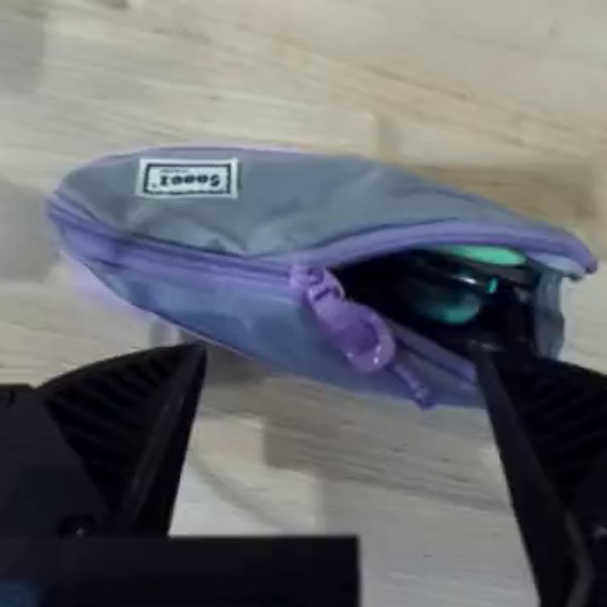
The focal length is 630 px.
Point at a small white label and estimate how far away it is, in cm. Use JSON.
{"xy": [170, 179], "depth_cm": 25.1}
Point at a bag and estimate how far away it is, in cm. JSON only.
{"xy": [215, 231], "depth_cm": 22.2}
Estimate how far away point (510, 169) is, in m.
0.312
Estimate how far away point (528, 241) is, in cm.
22.3
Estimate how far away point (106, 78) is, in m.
0.300
